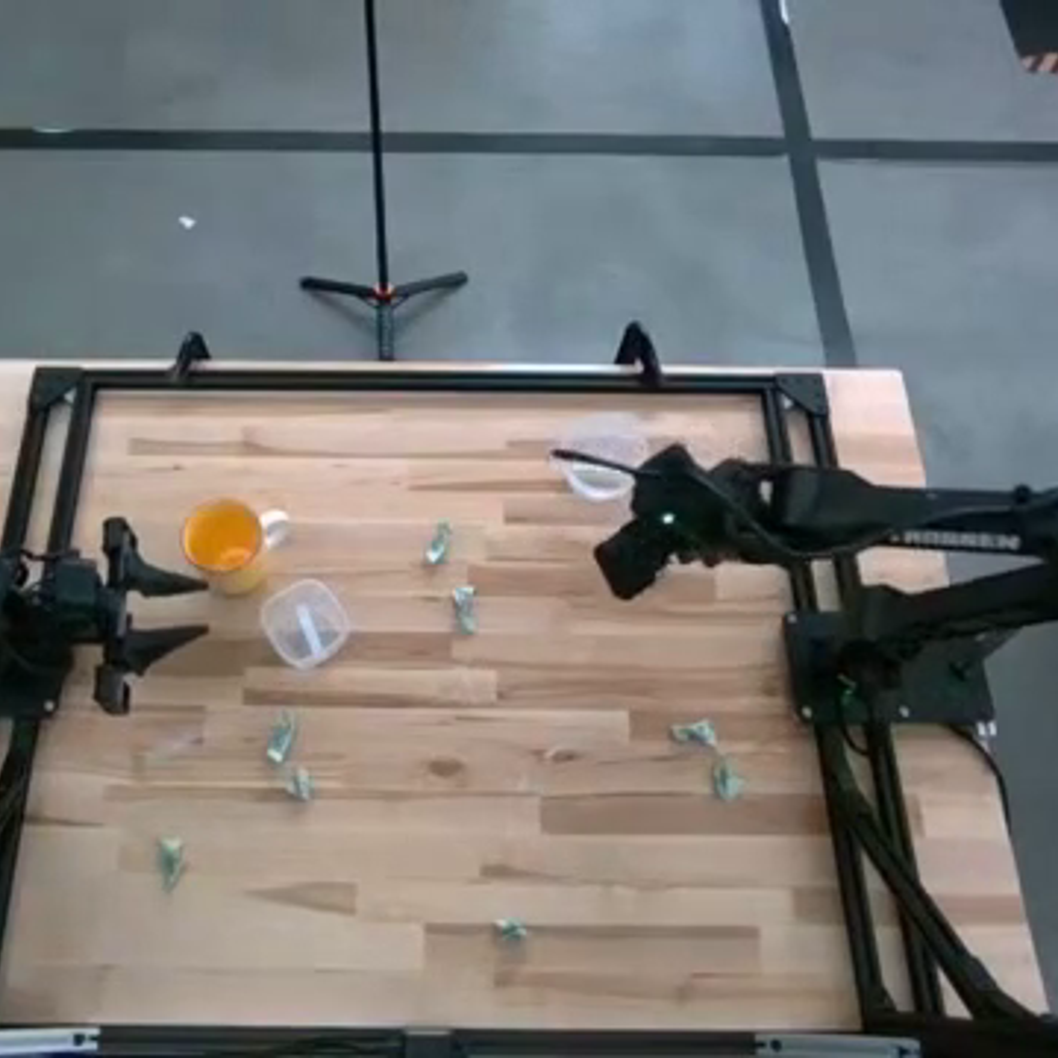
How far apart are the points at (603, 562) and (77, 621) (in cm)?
49.2
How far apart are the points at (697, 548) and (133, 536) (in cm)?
54.4
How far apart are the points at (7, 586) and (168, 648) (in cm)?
15.0
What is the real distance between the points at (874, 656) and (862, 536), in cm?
21.2
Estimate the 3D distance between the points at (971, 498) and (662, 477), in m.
0.234
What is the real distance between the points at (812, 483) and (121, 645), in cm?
61.2
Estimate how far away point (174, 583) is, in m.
0.889
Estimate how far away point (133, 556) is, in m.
0.876
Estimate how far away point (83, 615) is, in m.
0.812
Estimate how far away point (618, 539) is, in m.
0.914
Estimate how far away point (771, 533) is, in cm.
78.9
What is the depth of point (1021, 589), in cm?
78.4
